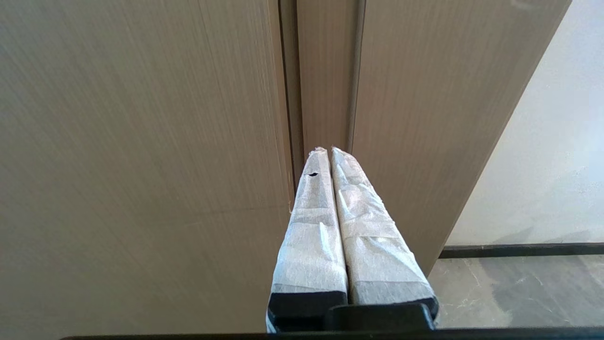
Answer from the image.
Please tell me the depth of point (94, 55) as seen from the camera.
The depth is 24.2 cm.

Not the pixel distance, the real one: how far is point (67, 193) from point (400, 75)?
About 39.5 cm.

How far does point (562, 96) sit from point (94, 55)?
66.3 cm or so.

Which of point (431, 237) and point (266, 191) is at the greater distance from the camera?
Point (431, 237), by depth.

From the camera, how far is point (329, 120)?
Roughly 36.7 cm.

